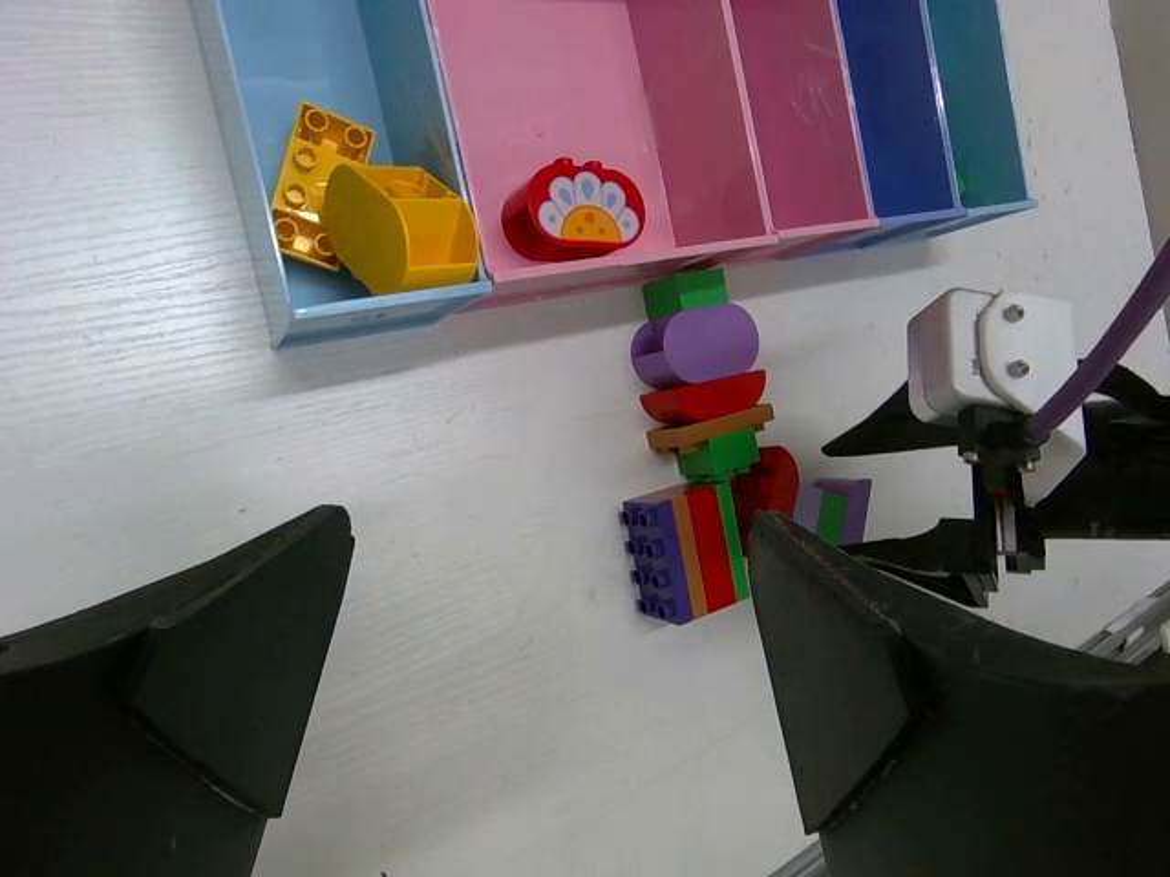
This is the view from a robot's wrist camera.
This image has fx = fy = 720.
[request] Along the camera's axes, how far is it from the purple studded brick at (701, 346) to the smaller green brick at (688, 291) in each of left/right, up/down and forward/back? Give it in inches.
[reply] 0.3 left / 1.1 up / 0.0 back
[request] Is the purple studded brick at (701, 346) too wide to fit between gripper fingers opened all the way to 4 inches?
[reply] No
